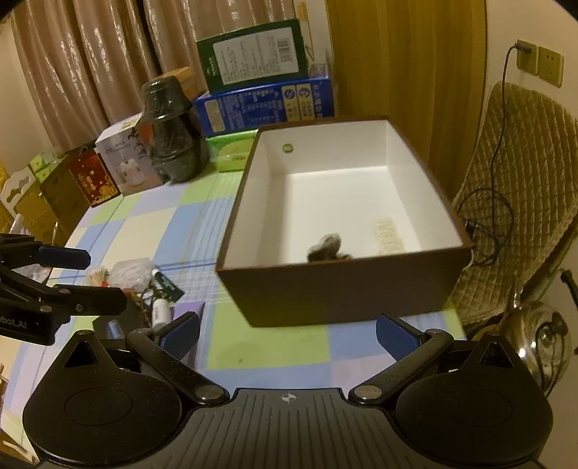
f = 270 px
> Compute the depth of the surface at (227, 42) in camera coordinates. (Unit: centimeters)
38.2cm
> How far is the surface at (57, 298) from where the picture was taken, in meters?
0.103m
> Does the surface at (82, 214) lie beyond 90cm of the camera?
Yes
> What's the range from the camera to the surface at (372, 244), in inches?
15.1in
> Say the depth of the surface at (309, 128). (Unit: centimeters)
46.4cm
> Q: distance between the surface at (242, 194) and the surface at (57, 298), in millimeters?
259mm
